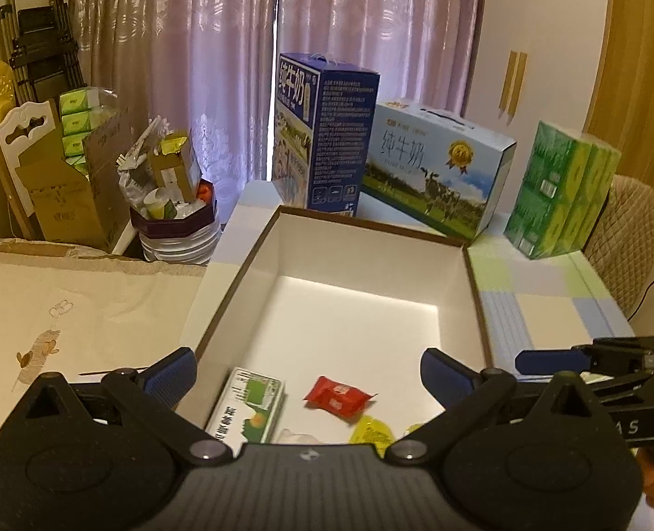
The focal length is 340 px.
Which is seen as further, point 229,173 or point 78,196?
point 229,173

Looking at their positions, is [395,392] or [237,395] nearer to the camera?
[237,395]

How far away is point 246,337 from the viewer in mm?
381

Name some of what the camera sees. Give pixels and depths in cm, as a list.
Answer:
- full bin (176,216): 99.6 cm
- yellow packet (371,431): 32.4 cm
- red candy packet (336,395): 33.0 cm
- light blue milk case (437,170): 59.1 cm
- tall blue milk carton (325,132): 46.0 cm

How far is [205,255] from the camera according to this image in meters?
1.089

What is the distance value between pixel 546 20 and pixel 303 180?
2.948 ft

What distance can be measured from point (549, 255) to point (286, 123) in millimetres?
605

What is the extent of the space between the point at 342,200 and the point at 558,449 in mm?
520

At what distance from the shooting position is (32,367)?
55.9 cm

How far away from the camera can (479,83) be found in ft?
3.815

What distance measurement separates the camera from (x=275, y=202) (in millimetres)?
658

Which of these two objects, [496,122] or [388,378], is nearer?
[388,378]

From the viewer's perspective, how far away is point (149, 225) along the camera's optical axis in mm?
977

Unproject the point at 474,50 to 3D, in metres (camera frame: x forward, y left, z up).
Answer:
(1.150, -0.635, 0.904)

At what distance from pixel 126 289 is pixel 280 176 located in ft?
1.703

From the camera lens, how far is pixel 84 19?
1030mm

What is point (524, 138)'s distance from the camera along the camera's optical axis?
2.881 ft

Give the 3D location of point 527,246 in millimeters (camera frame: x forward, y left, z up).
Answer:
(612, -408, 38)
